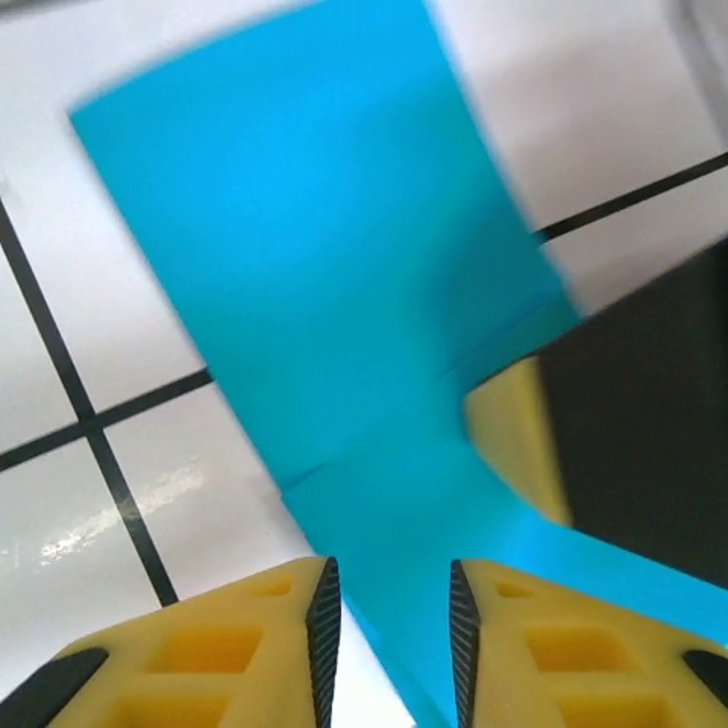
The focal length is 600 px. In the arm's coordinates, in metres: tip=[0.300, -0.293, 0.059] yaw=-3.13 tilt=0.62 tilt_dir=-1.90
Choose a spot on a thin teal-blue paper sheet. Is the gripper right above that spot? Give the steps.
Thin teal-blue paper sheet: pixel (301, 175)
Going straight down, the gripper lands at: (343, 533)
Gap right in the image ≈ -0.012 m
Gap up in the image ≈ 0.088 m
Image right, in the arm's axes = (cos(yaw), sin(yaw)) = (cos(-3.13), sin(-3.13)) = (-1.000, -0.012)
Image up, in the arm's axes = (-sin(yaw), cos(yaw)) = (0.012, -1.000)
Move = gap right × image right + gap up × image up = -0.012 × (-1.000, -0.012) + 0.088 × (0.012, -1.000) = (0.013, -0.088) m
New position = tip + move = (0.300, -0.293) + (0.013, -0.088) = (0.313, -0.381) m
Distance to move = √(0.013² + (-0.088)²) = 0.089 m
Lined up (within 0.02 m)? 0.089 ≥ 0.02, so no
